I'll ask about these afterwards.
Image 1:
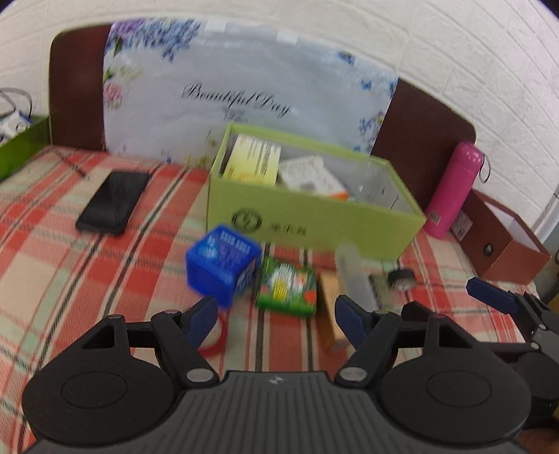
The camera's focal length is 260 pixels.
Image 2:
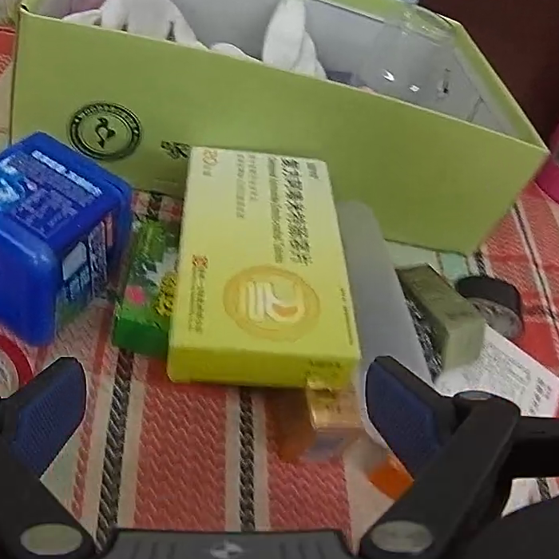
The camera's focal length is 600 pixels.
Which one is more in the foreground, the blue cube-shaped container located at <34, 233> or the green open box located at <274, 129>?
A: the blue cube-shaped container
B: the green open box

A: the blue cube-shaped container

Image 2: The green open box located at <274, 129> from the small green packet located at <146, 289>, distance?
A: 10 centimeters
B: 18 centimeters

A: 10 centimeters

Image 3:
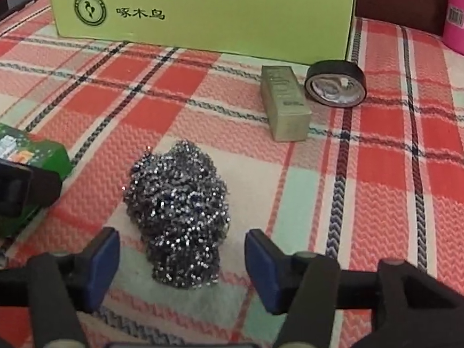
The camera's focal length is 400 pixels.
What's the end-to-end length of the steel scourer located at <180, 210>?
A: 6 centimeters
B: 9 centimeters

A: 6 centimeters

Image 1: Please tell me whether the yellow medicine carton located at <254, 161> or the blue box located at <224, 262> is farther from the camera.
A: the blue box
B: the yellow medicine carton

B: the yellow medicine carton

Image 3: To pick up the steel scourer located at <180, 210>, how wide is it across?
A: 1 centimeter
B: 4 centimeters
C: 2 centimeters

B: 4 centimeters

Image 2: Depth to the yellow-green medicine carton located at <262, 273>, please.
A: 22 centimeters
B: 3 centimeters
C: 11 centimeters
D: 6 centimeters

A: 22 centimeters

